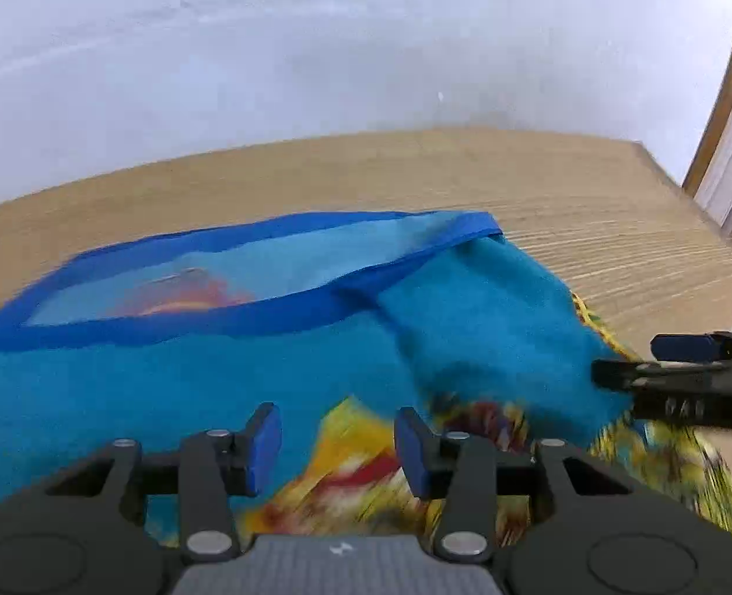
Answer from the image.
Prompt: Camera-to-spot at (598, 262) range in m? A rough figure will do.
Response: approximately 0.39 meters

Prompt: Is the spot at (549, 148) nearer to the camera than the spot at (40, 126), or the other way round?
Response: the spot at (40, 126)

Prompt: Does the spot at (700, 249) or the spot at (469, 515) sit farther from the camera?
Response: the spot at (700, 249)

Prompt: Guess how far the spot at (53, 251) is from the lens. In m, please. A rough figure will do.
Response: approximately 0.33 meters

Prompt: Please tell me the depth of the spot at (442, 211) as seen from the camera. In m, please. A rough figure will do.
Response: approximately 0.41 meters

